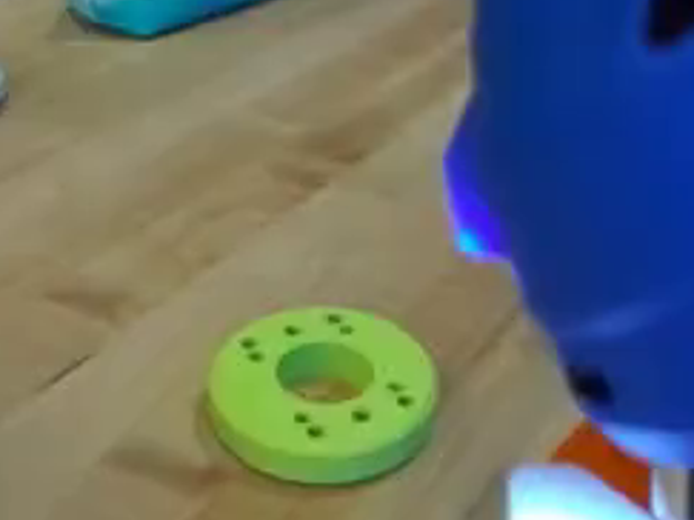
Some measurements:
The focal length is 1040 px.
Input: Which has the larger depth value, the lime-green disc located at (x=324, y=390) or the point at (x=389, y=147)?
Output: point at (x=389, y=147)
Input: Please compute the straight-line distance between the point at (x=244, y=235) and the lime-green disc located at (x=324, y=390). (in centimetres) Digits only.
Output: 12.6
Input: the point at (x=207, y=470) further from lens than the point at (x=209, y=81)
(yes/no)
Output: No.
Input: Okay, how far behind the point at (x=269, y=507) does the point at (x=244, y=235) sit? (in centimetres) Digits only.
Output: 14.8
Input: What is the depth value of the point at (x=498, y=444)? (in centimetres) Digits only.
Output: 40.2
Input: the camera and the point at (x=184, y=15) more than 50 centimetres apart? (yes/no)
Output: Yes.
